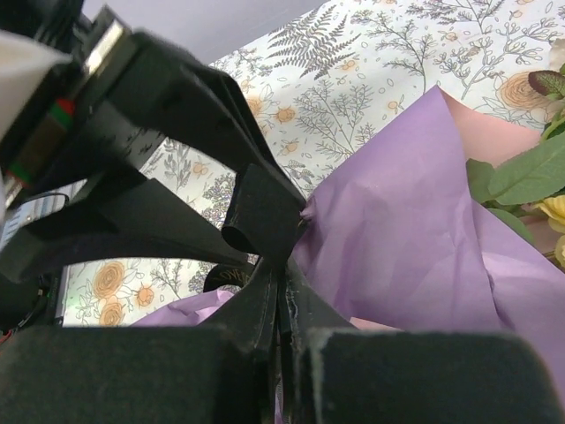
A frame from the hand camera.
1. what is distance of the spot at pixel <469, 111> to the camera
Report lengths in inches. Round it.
11
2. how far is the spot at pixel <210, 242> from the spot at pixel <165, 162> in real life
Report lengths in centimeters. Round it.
26
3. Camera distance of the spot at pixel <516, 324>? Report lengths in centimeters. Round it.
18
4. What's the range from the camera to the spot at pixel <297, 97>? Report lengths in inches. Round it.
15
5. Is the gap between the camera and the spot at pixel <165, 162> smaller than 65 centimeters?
yes
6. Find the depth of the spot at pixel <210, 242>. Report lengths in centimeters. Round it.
20
